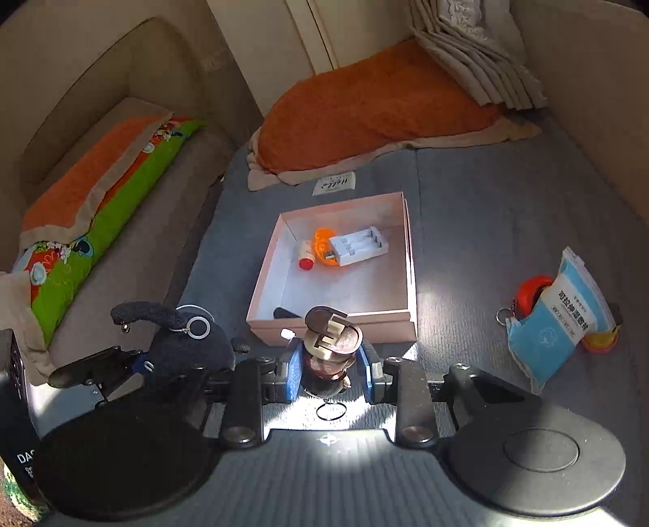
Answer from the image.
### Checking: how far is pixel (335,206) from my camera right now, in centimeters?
Roughly 44.6 cm from the viewpoint.

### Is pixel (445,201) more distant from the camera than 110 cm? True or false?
False

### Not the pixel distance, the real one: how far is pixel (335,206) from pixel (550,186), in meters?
I'd say 0.368 m.

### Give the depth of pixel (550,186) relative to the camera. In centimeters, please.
Pixel (550,186) sits about 39.4 cm away.

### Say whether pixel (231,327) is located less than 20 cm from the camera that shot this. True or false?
False

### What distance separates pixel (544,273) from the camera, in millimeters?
It's 321 mm away.

